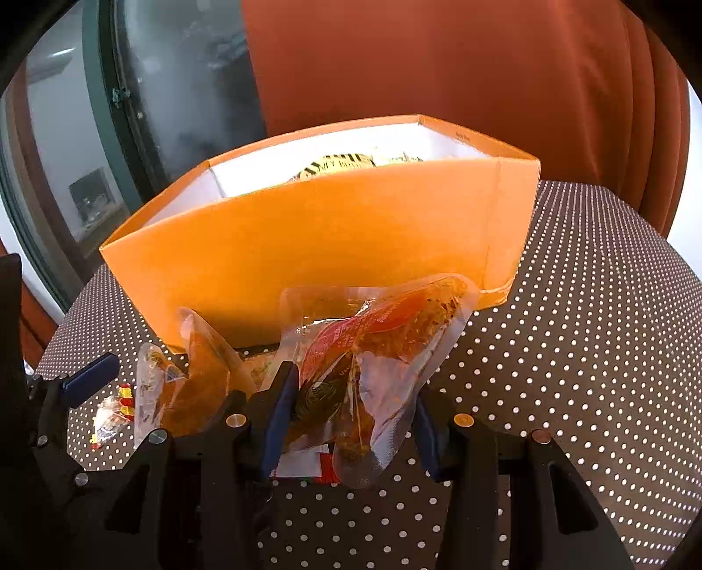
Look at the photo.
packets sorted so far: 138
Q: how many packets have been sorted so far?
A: 138 packets have been sorted so far.
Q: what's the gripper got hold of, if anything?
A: a clear plastic packet of reddish-brown food
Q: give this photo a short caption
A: gripper with a food packet by an orange box
Q: What's the camera's distance to the orange-tinted packet @ [206, 355]?
A: 15 centimetres
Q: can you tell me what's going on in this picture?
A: a black gripper is at a clear packet of reddish-brown food in front of an open orange box, on a table with a dark polka dot cloth.
